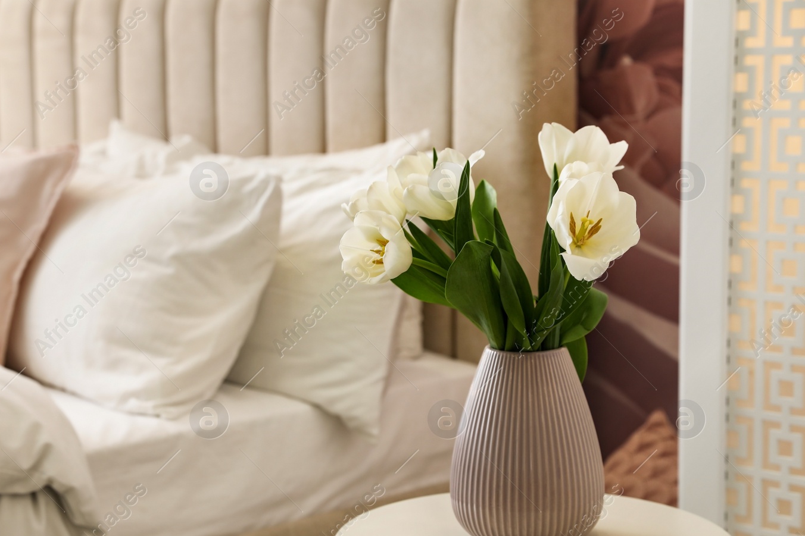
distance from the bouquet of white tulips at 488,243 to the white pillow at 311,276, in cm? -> About 60.9 cm
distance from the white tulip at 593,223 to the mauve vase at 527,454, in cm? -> About 26.5 cm
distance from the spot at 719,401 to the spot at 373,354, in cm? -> About 50.8 cm
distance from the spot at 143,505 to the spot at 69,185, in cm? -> About 64.3 cm
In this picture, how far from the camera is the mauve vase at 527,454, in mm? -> About 1564 mm
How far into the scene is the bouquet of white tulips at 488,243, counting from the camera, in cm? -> About 158.0 cm
